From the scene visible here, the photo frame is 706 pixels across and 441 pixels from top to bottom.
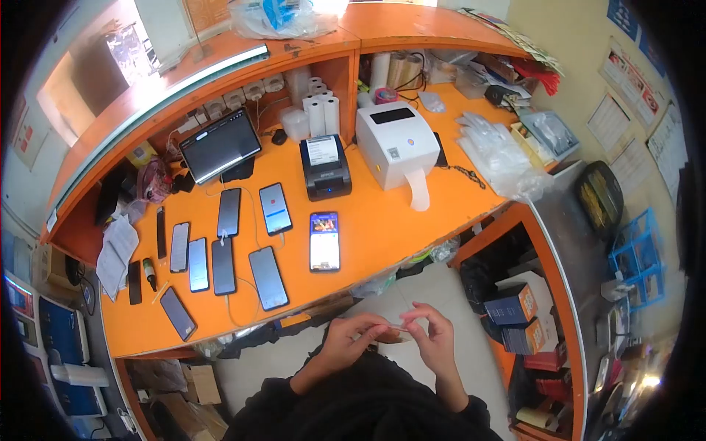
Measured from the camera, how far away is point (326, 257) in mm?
573

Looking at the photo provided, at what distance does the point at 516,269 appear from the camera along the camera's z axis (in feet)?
3.27

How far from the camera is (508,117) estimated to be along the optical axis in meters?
0.85

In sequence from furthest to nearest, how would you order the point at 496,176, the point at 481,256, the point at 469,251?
the point at 481,256, the point at 469,251, the point at 496,176

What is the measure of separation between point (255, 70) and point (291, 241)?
433 mm

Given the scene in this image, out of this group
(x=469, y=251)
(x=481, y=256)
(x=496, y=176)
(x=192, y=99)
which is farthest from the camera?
(x=481, y=256)

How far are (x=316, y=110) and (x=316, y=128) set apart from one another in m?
0.08

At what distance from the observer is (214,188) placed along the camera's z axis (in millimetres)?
671

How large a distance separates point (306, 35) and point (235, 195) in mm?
512

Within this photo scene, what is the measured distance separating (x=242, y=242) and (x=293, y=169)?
0.908ft

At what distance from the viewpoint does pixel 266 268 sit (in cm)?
55.4

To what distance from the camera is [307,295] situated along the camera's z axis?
531mm

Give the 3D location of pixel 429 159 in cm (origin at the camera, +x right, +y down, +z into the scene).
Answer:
(22.6, -16.5, 58.6)

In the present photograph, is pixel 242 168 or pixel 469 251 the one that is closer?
pixel 242 168

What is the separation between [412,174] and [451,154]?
0.25 metres

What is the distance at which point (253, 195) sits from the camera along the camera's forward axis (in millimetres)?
656

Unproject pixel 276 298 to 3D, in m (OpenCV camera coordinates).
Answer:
(-0.178, 0.198, 0.524)

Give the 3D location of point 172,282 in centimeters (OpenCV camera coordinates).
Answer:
(-54.8, 19.7, 53.0)

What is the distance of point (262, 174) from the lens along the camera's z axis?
688 millimetres

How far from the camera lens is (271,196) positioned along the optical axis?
65.4cm

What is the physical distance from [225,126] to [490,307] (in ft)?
4.89

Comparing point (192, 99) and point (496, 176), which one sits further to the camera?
point (496, 176)

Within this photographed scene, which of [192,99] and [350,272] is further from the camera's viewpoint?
[350,272]
